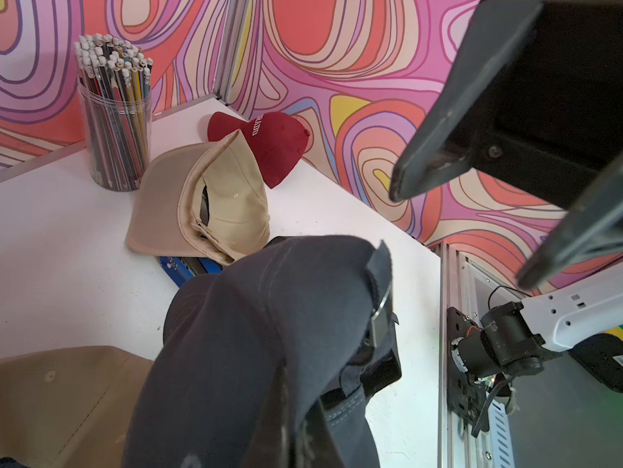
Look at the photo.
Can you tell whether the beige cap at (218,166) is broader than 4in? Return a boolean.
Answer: True
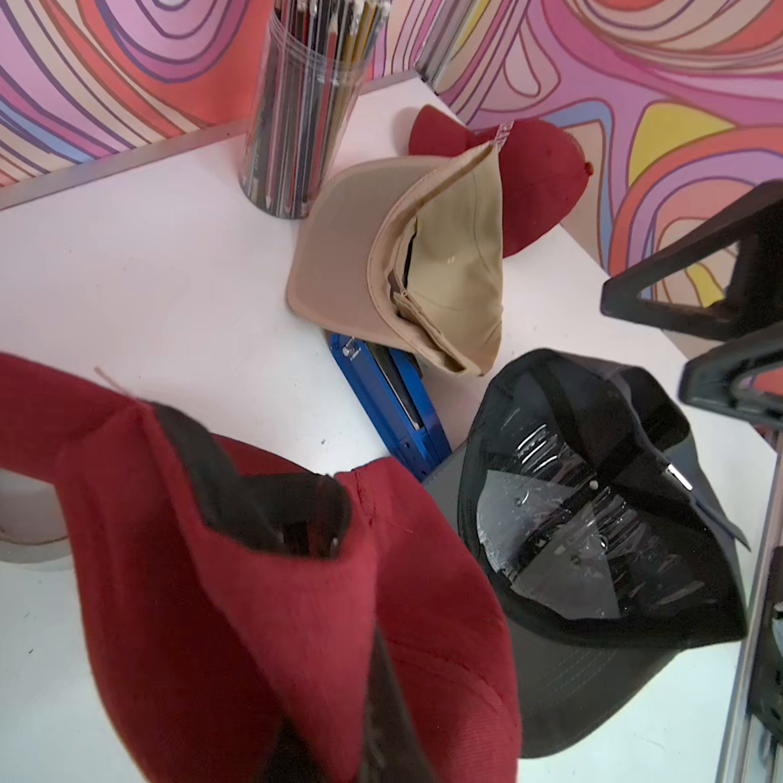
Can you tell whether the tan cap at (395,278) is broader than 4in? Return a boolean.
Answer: True
